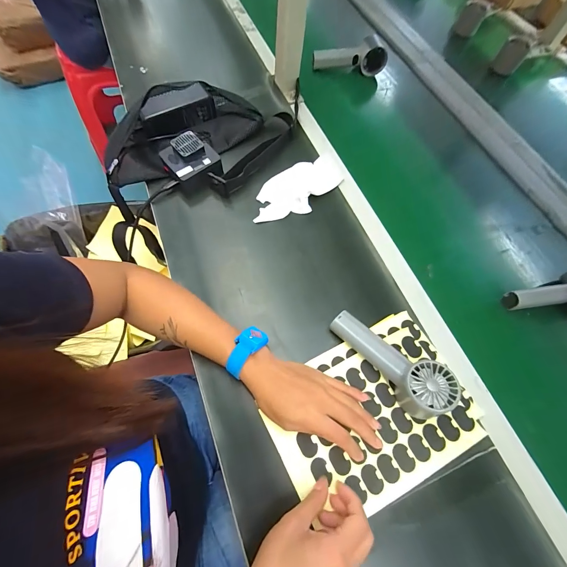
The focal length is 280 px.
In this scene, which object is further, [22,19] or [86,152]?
[86,152]

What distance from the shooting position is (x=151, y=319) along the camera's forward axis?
333 mm

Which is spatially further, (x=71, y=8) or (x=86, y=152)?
(x=86, y=152)

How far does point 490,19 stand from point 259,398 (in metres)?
1.138

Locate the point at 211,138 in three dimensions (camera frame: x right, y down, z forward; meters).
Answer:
(-0.133, -0.270, 0.529)

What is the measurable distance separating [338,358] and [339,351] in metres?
0.011

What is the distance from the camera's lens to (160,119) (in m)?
0.492

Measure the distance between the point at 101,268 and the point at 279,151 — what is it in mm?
339

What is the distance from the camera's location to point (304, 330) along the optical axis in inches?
15.54

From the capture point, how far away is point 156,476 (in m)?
0.248

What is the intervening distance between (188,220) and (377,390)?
1.257ft

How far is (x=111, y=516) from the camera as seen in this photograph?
0.206 m

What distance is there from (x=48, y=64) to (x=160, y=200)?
195.8 centimetres

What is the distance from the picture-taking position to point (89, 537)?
0.190 metres

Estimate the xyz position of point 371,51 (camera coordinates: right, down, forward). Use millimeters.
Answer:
(188, -498, 610)

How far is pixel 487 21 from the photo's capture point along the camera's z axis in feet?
2.577

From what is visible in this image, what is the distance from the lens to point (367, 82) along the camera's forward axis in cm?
65.4

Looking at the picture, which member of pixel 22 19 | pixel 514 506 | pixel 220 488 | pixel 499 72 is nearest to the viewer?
pixel 514 506

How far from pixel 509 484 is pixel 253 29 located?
96.6 centimetres

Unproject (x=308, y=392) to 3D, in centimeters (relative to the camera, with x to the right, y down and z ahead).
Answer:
(2.7, 11.9, 31.2)

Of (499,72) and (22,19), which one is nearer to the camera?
(499,72)

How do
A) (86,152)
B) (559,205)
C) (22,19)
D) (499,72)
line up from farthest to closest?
(86,152), (22,19), (499,72), (559,205)

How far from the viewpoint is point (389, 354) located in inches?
13.61
